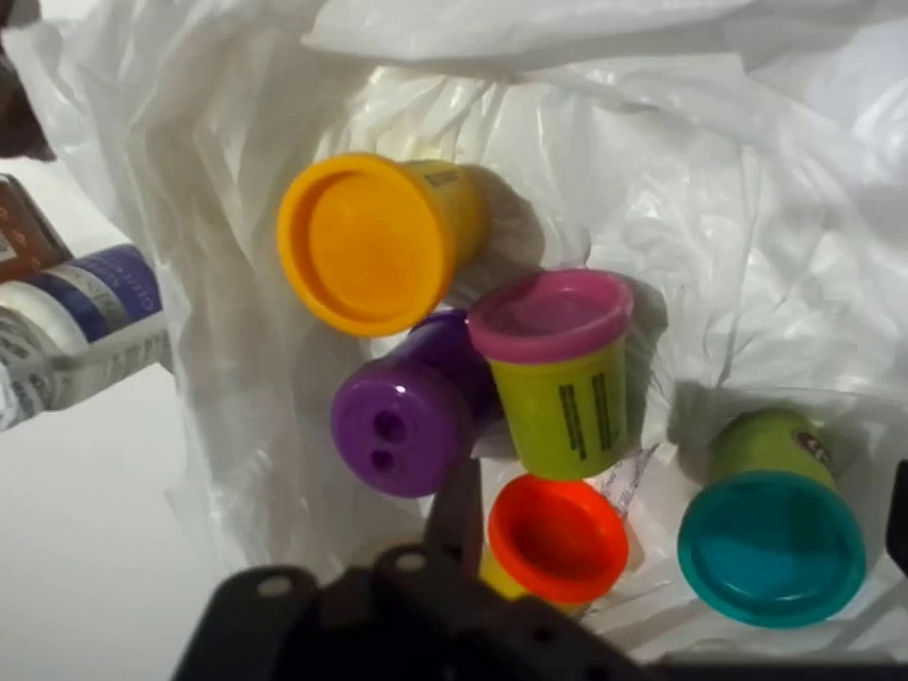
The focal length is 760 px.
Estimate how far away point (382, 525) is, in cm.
31.3
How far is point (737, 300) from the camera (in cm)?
23.6
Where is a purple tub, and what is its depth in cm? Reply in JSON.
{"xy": [408, 417], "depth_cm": 23.0}
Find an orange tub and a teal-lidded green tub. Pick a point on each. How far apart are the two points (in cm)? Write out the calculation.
Orange tub: at (374, 244), depth ~ 21.6 cm
Teal-lidded green tub: at (770, 532), depth ~ 21.5 cm
Difference in the image plane ~ 13.8 cm
Depth difference = 21.6 - 21.5 = 0.1 cm
Total distance = sqrt(difference in the image plane**2 + depth difference**2) = sqrt(13.8**2 + 0.1**2) = 13.8 cm
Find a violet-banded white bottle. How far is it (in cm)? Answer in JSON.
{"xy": [63, 340], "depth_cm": 25.3}
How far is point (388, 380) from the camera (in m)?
0.229
